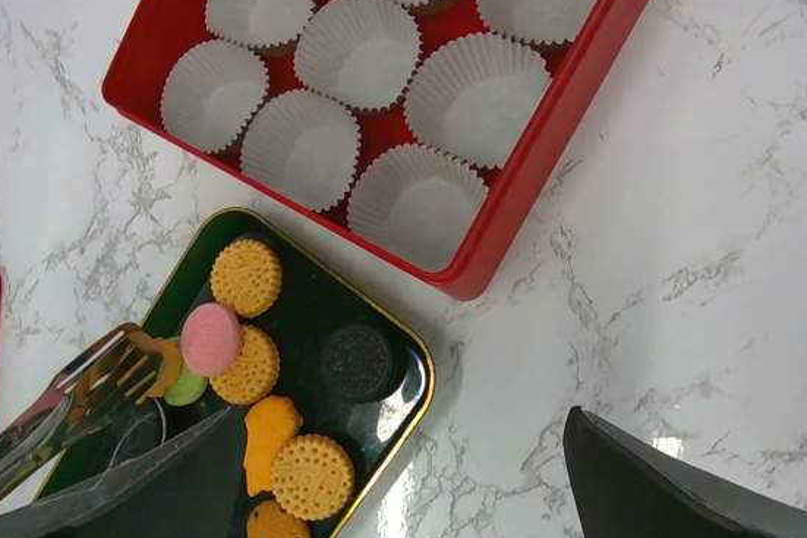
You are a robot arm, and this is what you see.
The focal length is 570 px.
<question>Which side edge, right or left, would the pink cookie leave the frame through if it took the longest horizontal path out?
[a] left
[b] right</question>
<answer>b</answer>
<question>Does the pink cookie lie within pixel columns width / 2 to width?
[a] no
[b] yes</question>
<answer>a</answer>
